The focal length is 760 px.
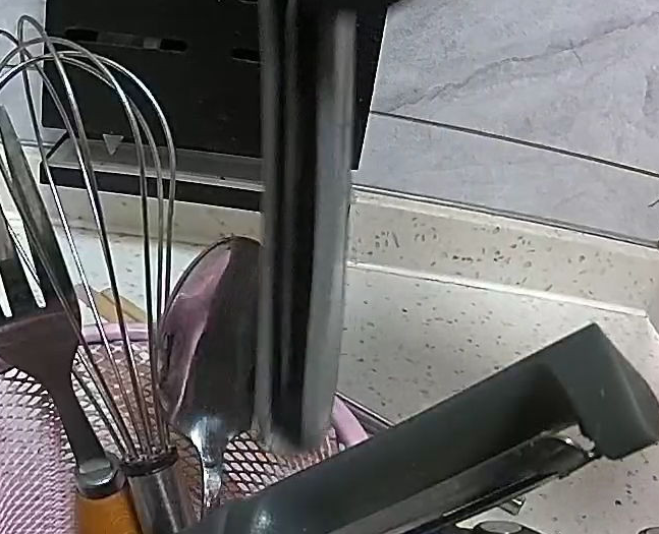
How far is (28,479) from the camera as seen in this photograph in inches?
5.87

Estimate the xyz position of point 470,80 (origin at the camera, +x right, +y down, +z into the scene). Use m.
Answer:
(0.081, -0.104, 0.416)

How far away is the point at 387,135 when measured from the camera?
42.9 cm

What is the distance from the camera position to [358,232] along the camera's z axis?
439 mm

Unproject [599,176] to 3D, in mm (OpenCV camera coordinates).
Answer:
(167, -56, 446)

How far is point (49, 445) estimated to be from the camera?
15.4 centimetres

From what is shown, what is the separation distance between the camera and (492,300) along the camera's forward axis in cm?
44.4

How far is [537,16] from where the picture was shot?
40.1cm

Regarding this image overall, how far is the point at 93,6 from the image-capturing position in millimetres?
335

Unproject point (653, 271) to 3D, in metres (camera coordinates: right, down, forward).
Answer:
(0.210, 0.000, 0.460)

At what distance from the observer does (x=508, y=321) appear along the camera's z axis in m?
0.425

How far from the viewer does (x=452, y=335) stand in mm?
400
